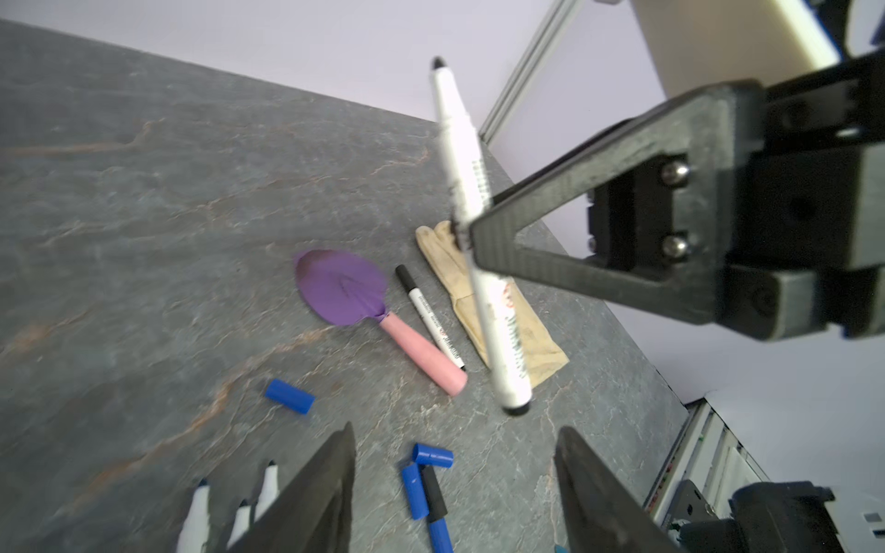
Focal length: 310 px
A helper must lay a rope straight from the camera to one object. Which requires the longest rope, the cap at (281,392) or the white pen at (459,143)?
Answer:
the cap
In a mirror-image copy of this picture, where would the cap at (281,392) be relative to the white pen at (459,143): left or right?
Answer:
right
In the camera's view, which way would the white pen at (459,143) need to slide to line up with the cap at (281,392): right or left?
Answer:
left
